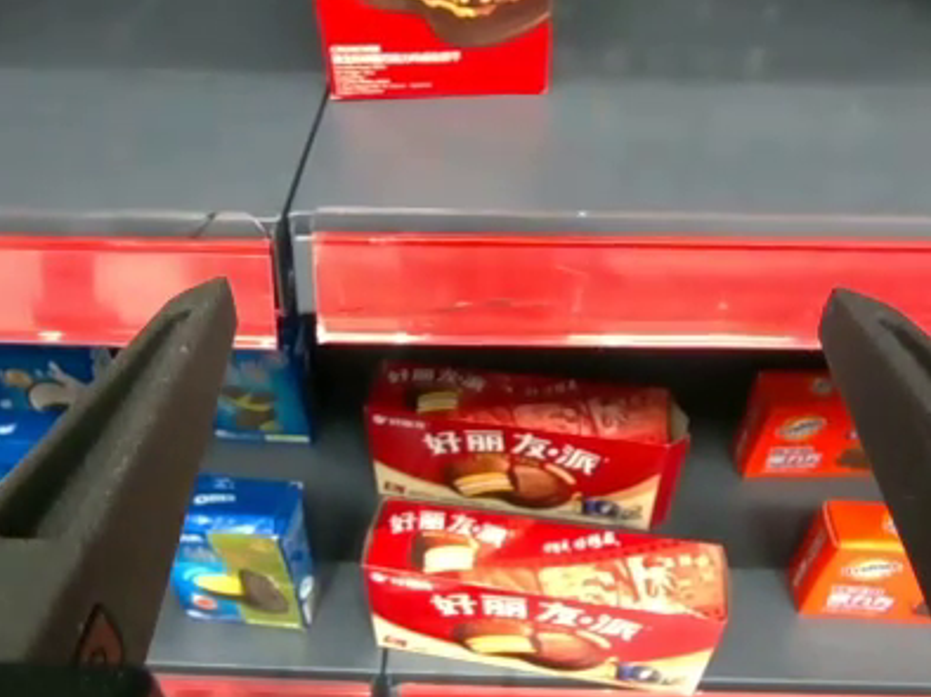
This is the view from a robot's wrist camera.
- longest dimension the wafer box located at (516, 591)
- 0.231 m
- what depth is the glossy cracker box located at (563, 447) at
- 0.584 m
